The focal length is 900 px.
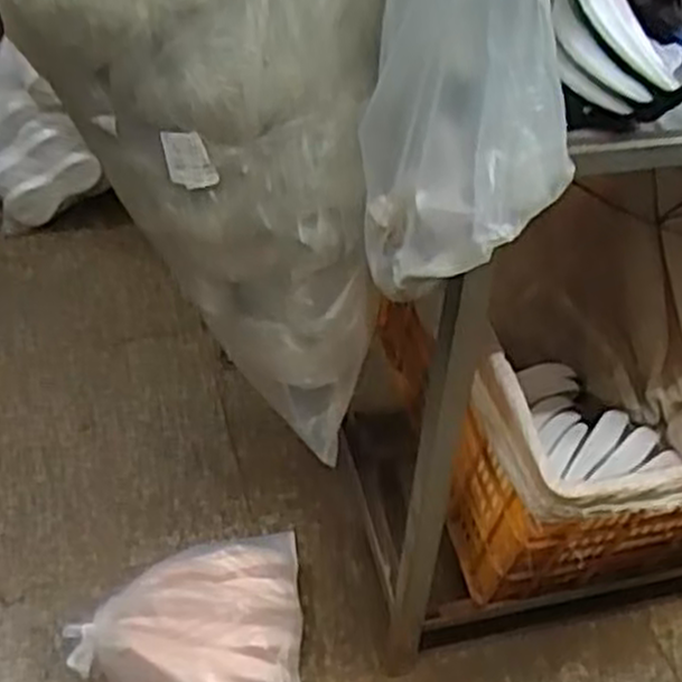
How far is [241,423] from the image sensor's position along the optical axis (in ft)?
6.14

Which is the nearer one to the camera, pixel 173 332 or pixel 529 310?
pixel 529 310

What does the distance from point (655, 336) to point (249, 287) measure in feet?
2.70

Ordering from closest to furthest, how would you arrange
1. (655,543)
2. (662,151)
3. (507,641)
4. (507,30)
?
(507,30)
(662,151)
(655,543)
(507,641)

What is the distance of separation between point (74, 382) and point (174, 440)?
0.871 ft

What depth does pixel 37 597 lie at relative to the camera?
5.183 feet

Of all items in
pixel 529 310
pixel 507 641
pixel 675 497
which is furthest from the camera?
pixel 529 310

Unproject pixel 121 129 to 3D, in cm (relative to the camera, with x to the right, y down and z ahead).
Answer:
(-24.3, -23.5, 99.1)

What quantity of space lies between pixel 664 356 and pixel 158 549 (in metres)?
0.97

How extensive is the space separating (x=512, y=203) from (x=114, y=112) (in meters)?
0.49

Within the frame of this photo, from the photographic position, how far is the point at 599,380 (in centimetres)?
163.0

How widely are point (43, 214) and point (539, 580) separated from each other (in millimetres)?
1637

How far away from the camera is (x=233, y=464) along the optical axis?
186.5 centimetres

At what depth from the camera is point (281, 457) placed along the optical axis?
6.059 ft

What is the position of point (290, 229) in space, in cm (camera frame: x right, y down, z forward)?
(-5.7, -12.5, 100.5)

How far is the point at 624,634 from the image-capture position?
1.55 m

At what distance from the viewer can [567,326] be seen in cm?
165.1

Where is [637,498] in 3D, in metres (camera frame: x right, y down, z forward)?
(0.380, 0.202, 1.157)

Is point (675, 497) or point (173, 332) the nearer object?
point (675, 497)

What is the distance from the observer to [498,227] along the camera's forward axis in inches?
29.37

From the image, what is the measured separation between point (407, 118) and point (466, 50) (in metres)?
0.11

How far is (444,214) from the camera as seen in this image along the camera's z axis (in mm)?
779

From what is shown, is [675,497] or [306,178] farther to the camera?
[675,497]
